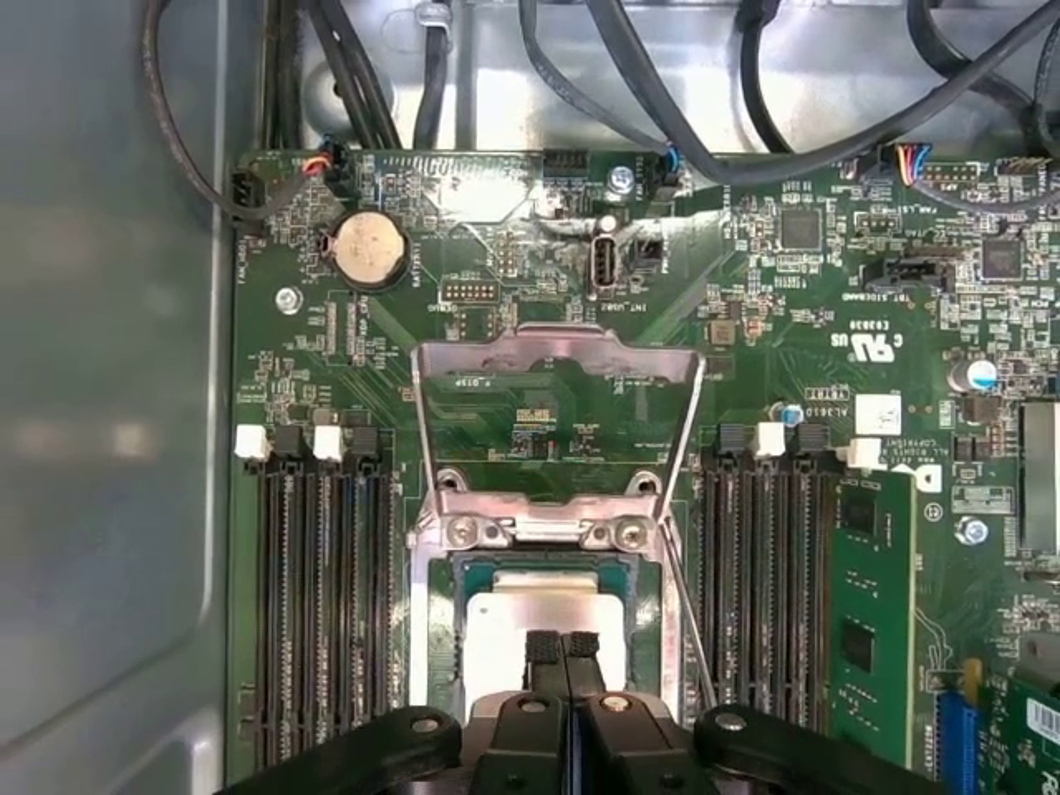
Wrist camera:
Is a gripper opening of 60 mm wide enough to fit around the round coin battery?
yes
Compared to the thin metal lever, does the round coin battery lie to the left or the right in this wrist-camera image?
left
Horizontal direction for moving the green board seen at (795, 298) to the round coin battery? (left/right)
left
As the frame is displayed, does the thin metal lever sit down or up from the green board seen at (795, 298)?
down
